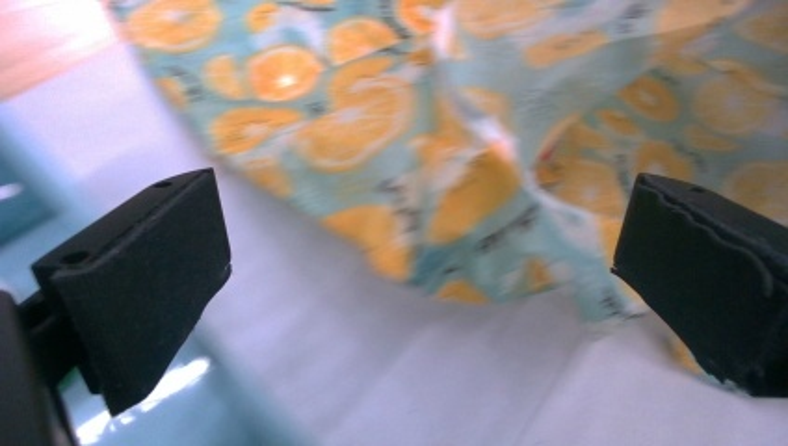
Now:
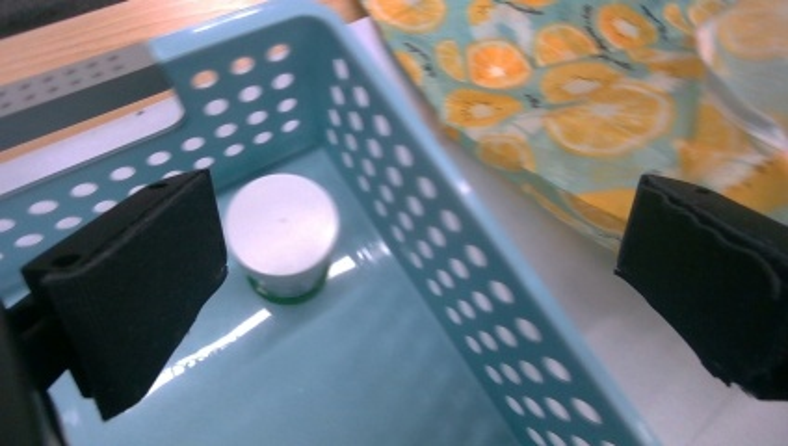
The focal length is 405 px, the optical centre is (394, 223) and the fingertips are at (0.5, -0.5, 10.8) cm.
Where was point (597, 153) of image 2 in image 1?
[341, 166]
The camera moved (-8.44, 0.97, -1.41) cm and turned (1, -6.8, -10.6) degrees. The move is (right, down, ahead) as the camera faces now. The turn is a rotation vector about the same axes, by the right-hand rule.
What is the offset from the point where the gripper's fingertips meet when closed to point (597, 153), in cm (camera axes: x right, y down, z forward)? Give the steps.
Match in image 1: (341, 166)
Lens distortion: small
Corrected for the turn = (341, 166) rotated by (-1, 6.8, 10.6) degrees = (400, 169)
Shift in x = 400 - 597 = -197 px
Pixels from centre = 400 - 394 = 6 px
Depth = (focal length · move right - pixels from centre · move ahead) / shift = (405 · (-8.44) - 6 · (-1.41)) / (-197) = (-3418.2 - (-8.46)) / (-197) = -3409.74 / (-197) = 17.3 cm
Right of the camera = (x - centre x) · depth / focal length = (597 - 394) · 17.3 / 405 = 8.7 cm
Down from the camera = (y - centre y) · depth / focal length = (153 - 223) · 17.3 / 405 = -3.0 cm
From the fingertips = (right, down, depth) - fingertips = (8.7, -3.0, 17.3) - (0.5, -0.5, 10.8) = (8.2, -2.5, 6.5) cm
Is that point where the fingertips would close? no
